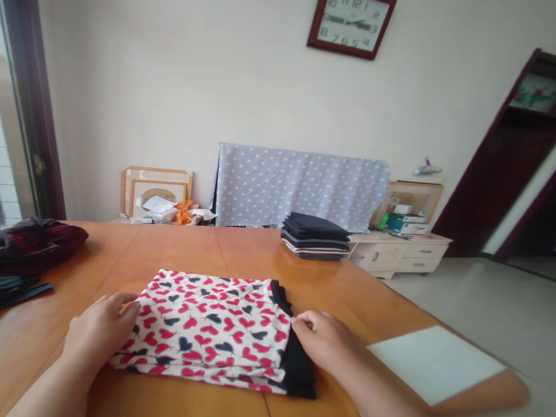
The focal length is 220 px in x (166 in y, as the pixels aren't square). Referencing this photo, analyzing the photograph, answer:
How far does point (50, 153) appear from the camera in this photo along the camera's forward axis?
3.324 feet

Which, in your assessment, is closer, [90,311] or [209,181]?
[90,311]

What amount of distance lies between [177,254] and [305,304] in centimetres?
40.2

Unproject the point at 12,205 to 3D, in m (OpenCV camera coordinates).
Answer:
(-1.630, -0.027, 1.049)

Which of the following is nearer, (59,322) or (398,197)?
(59,322)

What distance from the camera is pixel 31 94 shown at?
837mm

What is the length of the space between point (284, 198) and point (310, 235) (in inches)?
37.42

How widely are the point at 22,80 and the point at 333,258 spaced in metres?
1.664

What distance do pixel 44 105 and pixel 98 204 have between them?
0.835m

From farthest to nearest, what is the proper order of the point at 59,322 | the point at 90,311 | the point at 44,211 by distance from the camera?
the point at 44,211, the point at 59,322, the point at 90,311

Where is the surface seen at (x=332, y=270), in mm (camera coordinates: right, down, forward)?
(159, 253, 738)

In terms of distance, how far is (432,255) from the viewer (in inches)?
94.44

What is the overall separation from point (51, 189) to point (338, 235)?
157.1 cm

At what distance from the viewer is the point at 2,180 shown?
98.0 cm

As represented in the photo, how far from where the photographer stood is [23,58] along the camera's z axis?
0.767 meters

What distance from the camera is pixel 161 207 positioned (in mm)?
1411

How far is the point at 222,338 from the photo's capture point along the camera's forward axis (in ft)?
1.187

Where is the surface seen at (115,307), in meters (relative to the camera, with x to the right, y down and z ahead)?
(-0.256, 0.210, 0.303)

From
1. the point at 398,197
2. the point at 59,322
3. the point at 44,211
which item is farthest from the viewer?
the point at 398,197

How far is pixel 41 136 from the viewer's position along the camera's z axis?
37.42 inches

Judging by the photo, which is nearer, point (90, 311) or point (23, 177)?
point (90, 311)

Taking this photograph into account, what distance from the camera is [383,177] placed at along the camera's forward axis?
196.4 centimetres

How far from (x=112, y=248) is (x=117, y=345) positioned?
1.543 feet
